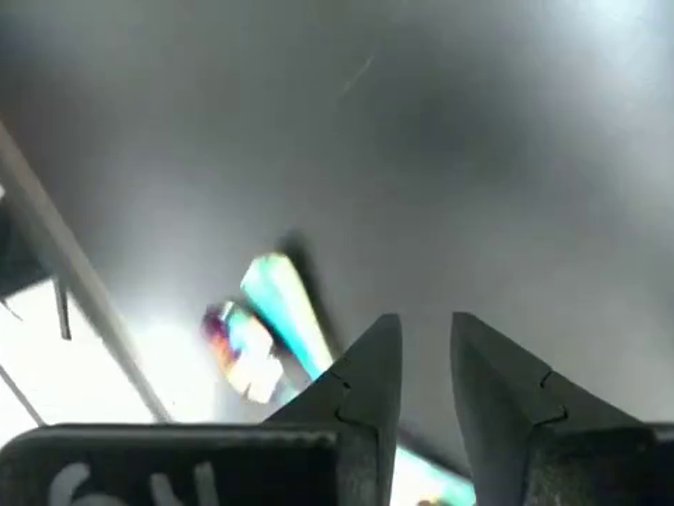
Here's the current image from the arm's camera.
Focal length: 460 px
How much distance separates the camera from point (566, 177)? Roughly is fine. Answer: It's roughly 170 millimetres from the lens.
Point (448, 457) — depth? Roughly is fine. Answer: Its depth is about 231 millimetres.
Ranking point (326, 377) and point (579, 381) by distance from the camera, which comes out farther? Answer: Point (579, 381), it's more distant.
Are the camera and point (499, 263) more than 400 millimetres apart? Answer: no
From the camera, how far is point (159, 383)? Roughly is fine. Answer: I'd estimate 279 millimetres.
